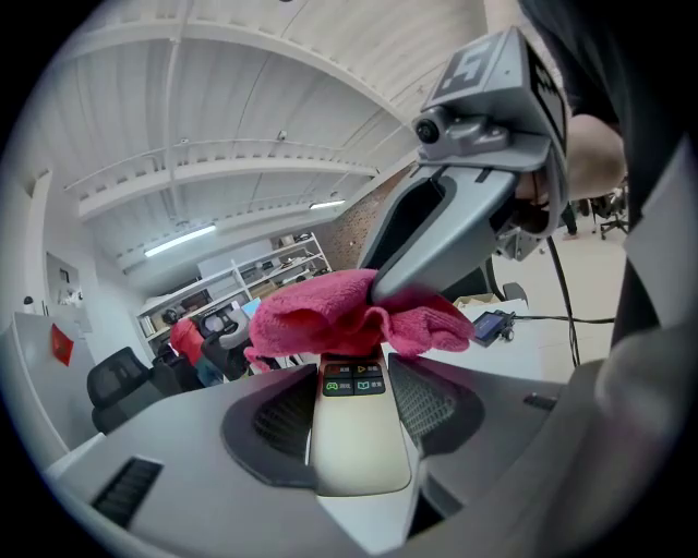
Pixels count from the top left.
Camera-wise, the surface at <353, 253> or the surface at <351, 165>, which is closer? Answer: the surface at <351, 165>
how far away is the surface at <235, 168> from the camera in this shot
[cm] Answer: 152 cm
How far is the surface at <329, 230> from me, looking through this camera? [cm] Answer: 539 cm
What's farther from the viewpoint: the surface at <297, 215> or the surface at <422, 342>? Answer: the surface at <297, 215>
